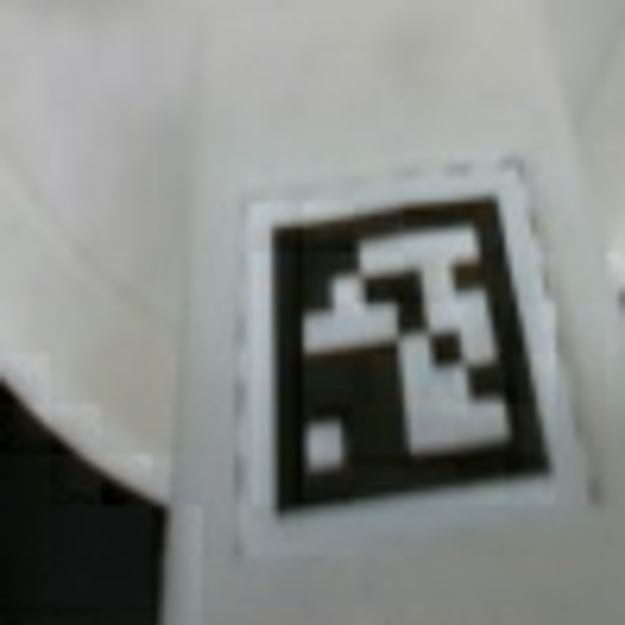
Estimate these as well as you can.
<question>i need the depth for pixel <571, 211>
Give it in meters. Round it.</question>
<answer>Approximately 0.08 m.</answer>
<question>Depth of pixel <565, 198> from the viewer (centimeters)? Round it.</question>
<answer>Approximately 8 cm.</answer>
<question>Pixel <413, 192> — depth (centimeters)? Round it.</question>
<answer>Approximately 9 cm.</answer>
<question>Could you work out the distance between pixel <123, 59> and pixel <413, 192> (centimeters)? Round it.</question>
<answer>Approximately 5 cm.</answer>
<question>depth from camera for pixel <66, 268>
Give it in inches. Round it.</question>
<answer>Approximately 5 in.</answer>
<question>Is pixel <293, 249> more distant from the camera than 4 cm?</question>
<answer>Yes.</answer>
